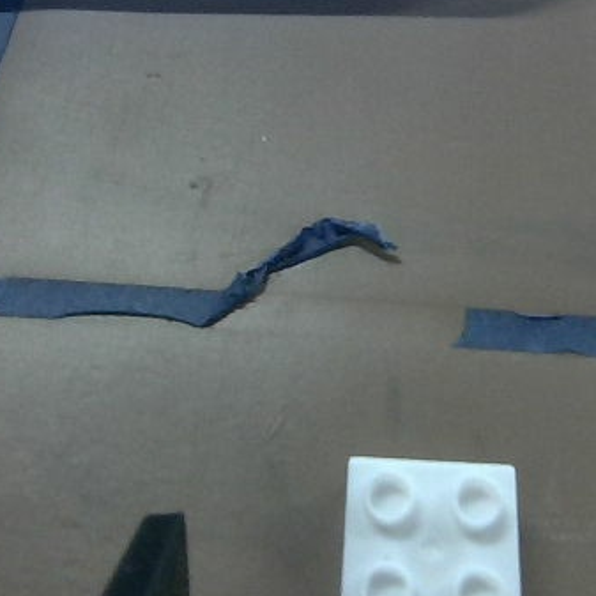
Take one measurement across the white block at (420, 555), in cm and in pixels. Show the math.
Physical size: about 3.2 cm
Opposite edges: (343, 552), (518, 561)
Apparent size = sqrt((518 - 343)^2 + (561 - 552)^2) = 175 px
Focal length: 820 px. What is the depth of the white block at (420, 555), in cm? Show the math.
Distance from the camera = focal length * physical size / apparent size = 820 * 3.2 / 175 = 15.0 cm
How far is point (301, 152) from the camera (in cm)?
21.7
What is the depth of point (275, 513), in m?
0.17
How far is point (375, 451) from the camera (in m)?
0.18
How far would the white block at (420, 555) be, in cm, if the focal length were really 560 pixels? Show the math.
Distance from the camera = focal length * physical size / apparent size = 560 * 3.2 / 175 = 10.2 cm
